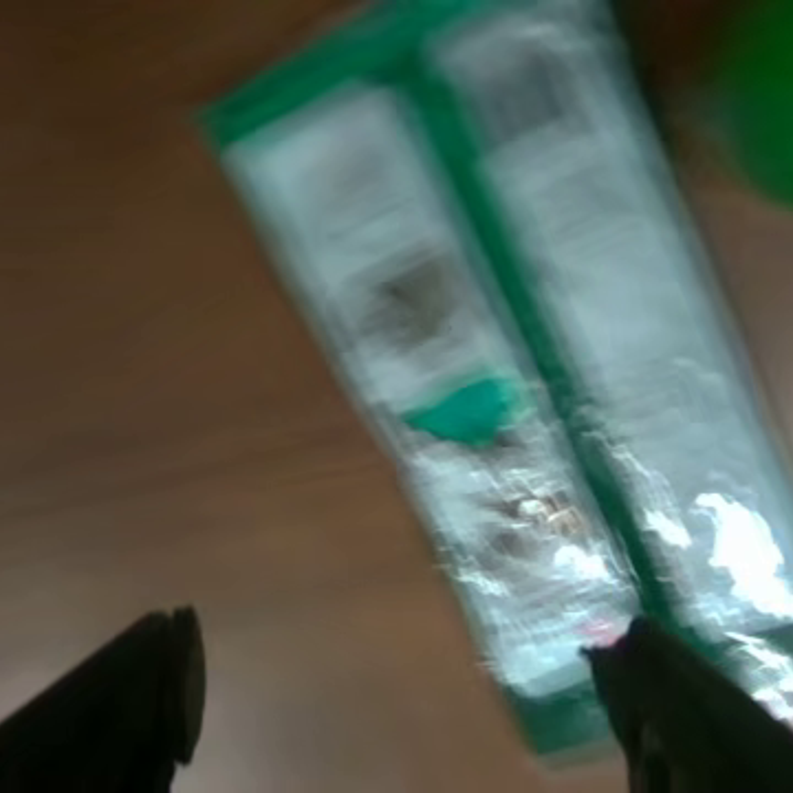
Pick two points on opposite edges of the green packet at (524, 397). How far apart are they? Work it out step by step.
Real size ≈ 13.8 cm
Opposite edges: (397, 464), (720, 297)
Apparent size = sqrt((720 - 397)^2 + (464 - 297)^2) = 364 px
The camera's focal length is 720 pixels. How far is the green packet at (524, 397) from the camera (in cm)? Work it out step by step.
Distance = focal length * real size / apparent size = 720 * 13.8 / 364 = 27.3 cm
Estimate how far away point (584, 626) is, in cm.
29.1
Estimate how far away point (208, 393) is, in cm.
31.1
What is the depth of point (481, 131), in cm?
25.2
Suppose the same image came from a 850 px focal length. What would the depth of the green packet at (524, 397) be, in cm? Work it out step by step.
Distance = focal length * real size / apparent size = 850 * 13.8 / 364 = 32.2 cm
